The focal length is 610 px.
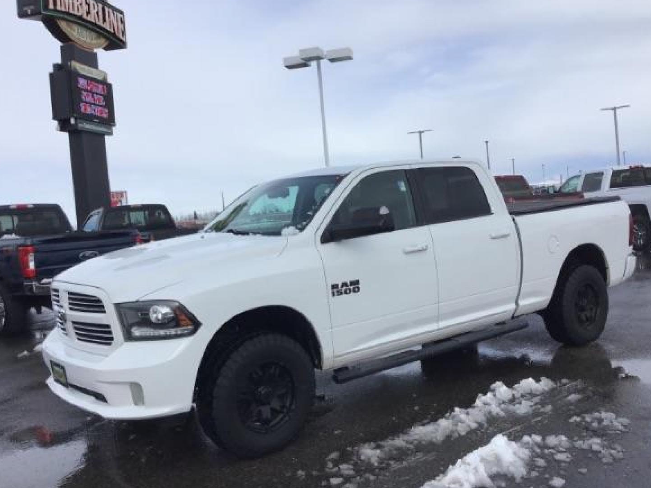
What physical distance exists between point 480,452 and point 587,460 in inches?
25.1

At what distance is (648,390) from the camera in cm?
491

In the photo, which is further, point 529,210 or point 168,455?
point 529,210

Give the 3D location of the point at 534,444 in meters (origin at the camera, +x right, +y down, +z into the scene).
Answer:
(1.34, 1.28, 3.94)

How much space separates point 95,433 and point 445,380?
2.98 metres

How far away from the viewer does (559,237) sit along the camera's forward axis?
5.92m

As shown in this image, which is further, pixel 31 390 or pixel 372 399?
pixel 31 390

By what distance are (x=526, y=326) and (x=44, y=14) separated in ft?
53.8

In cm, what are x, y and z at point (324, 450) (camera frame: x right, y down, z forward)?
(0, 139, 413)

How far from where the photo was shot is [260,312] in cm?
407

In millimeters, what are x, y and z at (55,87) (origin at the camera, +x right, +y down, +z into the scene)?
(-7857, -4552, 17712)

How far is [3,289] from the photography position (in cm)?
897

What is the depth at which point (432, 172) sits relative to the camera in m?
5.27

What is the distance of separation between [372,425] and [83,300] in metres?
2.22

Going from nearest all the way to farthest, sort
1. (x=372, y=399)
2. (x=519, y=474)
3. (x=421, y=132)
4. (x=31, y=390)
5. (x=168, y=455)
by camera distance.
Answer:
(x=519, y=474)
(x=168, y=455)
(x=372, y=399)
(x=31, y=390)
(x=421, y=132)

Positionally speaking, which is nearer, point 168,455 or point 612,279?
point 168,455

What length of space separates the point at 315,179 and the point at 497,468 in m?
2.55

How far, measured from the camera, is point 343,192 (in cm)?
464

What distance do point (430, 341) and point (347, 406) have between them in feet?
2.81

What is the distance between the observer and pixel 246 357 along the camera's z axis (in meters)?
3.86

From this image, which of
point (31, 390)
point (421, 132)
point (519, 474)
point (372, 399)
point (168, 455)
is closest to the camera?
point (519, 474)

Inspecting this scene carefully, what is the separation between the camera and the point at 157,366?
3.57 metres

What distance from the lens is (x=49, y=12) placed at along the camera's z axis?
55.5ft
